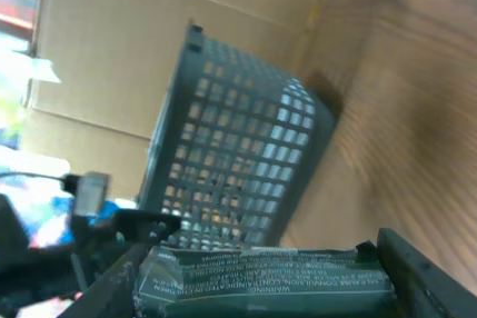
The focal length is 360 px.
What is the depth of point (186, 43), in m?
0.543
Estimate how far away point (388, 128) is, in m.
0.462
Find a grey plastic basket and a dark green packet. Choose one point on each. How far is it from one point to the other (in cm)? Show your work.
Grey plastic basket: pixel (246, 127), depth ≈ 56.0 cm
Dark green packet: pixel (211, 291), depth ≈ 7.3 cm
Gap in the image plane ≈ 4.1 cm
Depth gap = 56.0 - 7.3 = 48.7 cm
Total distance = sqrt(gap in the image plane^2 + depth gap^2) = sqrt(4.1^2 + 48.7^2) = 48.9 cm
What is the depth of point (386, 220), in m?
0.420
